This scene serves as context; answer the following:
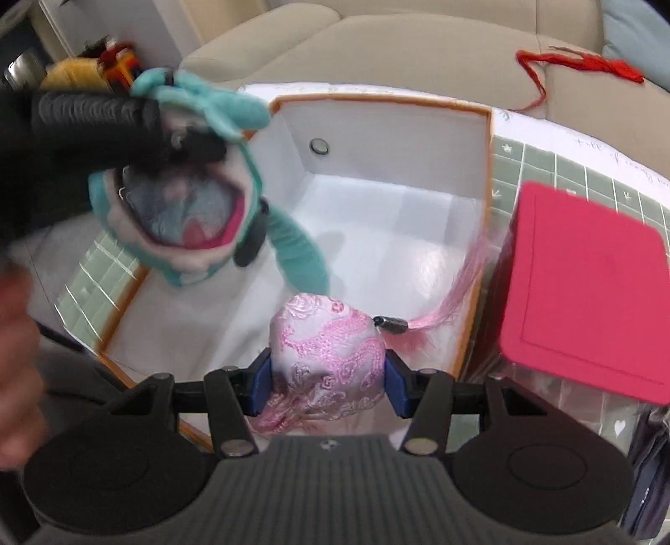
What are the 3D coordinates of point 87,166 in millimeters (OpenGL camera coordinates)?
(-69, 33, -65)

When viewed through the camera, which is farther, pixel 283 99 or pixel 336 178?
pixel 336 178

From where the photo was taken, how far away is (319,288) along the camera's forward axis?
0.806 feet

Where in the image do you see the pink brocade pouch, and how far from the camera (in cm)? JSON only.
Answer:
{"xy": [329, 356], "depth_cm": 12.6}

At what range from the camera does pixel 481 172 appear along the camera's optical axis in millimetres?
260

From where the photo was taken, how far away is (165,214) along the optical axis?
12.3 cm

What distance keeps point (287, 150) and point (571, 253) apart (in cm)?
28.6

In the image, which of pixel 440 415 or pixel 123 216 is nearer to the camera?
pixel 440 415

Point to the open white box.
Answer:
[484, 176]

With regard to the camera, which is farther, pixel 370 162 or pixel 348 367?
pixel 370 162

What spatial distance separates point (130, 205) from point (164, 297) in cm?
12.5

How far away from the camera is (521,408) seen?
3.03 inches

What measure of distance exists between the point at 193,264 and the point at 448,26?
3.054 feet

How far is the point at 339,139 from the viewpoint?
0.30 meters

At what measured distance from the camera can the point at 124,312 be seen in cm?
18.4

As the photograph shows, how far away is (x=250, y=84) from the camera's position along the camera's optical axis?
62.1 centimetres

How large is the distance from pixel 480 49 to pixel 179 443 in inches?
31.55

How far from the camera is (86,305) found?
364 millimetres

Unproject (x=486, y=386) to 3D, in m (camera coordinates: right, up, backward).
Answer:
(0.050, -0.033, -0.088)
